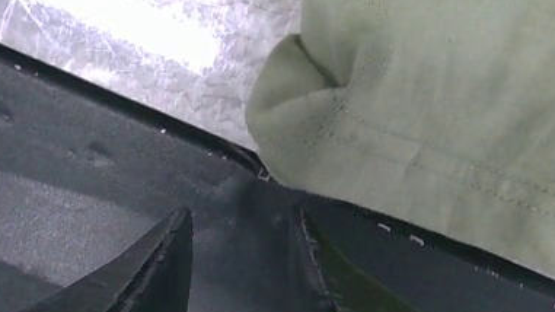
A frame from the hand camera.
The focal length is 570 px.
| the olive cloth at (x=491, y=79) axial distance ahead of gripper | 0.039 m. |
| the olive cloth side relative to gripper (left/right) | Right. |
